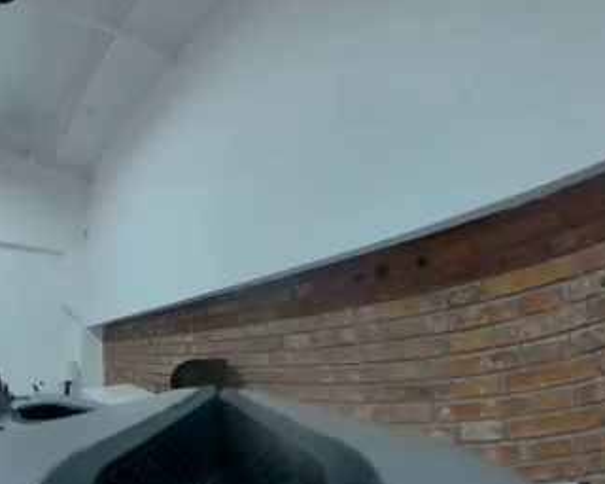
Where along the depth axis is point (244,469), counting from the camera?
3.3 in, roughly.
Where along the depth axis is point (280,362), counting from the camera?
38.0 in, roughly.
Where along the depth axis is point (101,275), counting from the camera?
67.9 in, roughly.
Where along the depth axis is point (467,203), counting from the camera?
24.4 in, roughly.
